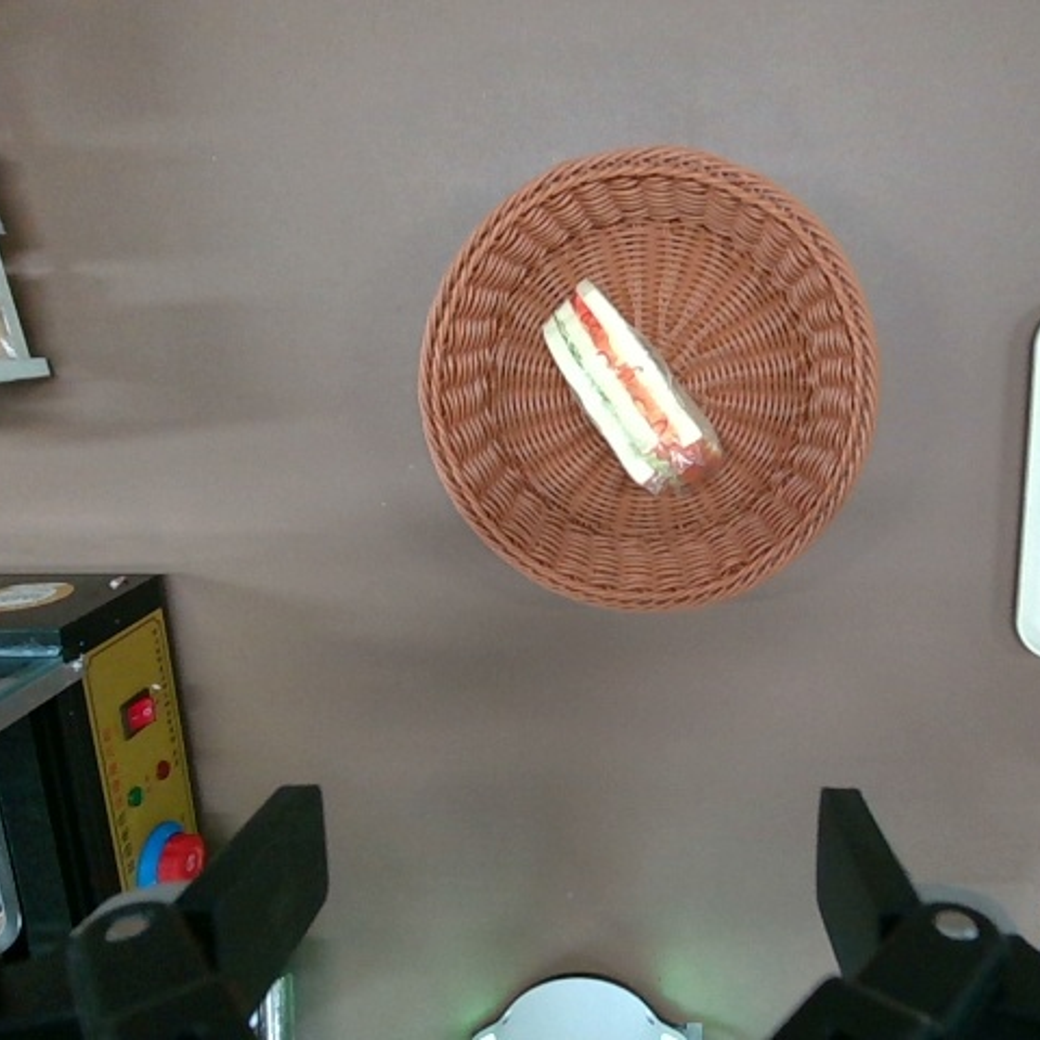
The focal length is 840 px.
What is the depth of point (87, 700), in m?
0.528
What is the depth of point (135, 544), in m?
0.620
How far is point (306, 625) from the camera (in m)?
0.635
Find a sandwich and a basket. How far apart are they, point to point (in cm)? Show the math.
Sandwich: pixel (629, 384), depth ~ 49.2 cm
Basket: pixel (787, 261), depth ~ 53.4 cm
Offset across the image ~ 13.2 cm
Depth offset = 53.4 - 49.2 = 4.2 cm
Distance = sqrt(offset across the image**2 + depth offset**2) = sqrt(13.2**2 + 4.2**2) = 13.9 cm
